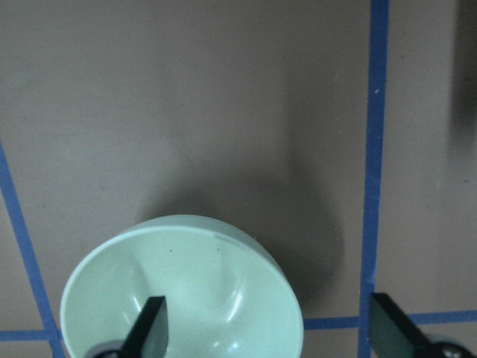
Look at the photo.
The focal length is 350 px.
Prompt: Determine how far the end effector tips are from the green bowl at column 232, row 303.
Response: Right now, the green bowl is 8.4 cm from the gripper tips.

